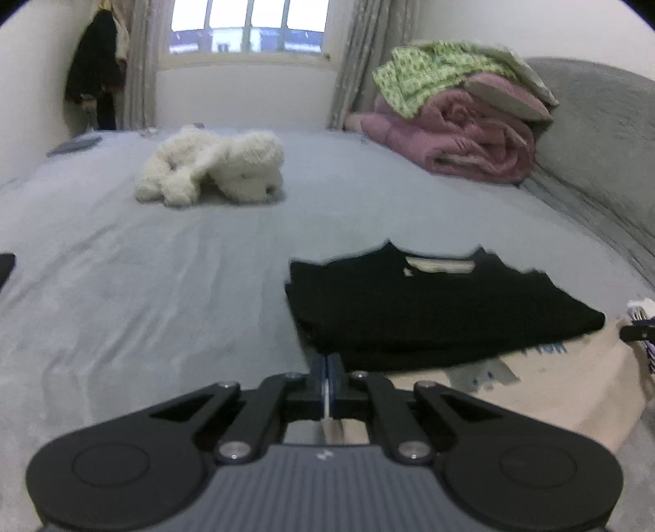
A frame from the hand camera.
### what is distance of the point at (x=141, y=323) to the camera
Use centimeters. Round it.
23 cm

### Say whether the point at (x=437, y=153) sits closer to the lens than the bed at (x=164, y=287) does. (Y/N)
N

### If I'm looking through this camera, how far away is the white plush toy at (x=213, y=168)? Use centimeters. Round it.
43 cm

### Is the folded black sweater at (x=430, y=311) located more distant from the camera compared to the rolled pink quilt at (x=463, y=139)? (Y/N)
N

